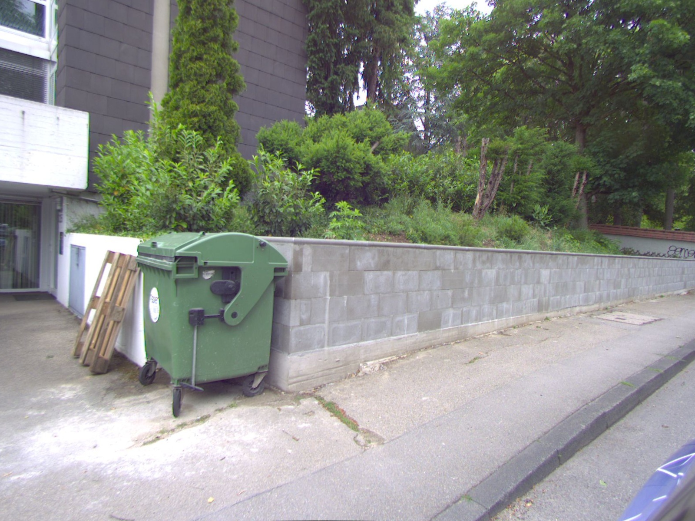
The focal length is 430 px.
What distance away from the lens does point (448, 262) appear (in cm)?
576

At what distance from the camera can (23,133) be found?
6789 millimetres

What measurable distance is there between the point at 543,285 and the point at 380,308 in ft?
14.1

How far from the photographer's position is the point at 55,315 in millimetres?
6750

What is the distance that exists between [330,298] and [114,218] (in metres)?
4.71

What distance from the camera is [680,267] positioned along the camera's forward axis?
15.2m

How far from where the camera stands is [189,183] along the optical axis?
15.1 feet

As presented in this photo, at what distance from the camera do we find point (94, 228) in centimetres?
681

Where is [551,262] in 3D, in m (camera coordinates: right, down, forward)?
(3.70, 0.03, 8.04)

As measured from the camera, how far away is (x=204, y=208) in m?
4.72

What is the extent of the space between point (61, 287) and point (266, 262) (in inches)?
256

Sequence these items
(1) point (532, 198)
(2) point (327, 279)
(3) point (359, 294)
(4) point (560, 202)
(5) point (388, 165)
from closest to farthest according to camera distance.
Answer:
(2) point (327, 279) < (3) point (359, 294) < (5) point (388, 165) < (1) point (532, 198) < (4) point (560, 202)

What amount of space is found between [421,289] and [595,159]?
13.3 metres

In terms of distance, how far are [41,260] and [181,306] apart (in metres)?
8.22

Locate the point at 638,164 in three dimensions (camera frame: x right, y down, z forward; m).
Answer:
(11.77, -3.74, 18.10)

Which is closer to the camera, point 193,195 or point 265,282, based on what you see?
point 265,282

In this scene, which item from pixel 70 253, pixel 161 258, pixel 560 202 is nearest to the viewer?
pixel 161 258

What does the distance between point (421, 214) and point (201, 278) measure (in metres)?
6.37

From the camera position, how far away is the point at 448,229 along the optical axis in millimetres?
8816

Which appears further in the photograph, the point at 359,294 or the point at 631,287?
the point at 631,287

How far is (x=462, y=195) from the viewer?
40.8 ft

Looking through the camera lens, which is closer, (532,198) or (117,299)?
(117,299)

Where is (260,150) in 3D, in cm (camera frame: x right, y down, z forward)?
(-116, -139, 563)
